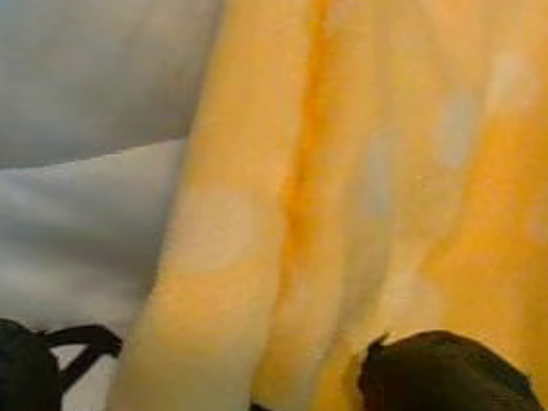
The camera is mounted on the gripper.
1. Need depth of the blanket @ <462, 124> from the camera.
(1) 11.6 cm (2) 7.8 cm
(1)
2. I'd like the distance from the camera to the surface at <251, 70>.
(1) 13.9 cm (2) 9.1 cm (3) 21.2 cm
(2)
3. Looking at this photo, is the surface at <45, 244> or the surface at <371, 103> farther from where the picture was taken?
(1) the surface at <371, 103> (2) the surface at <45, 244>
(2)
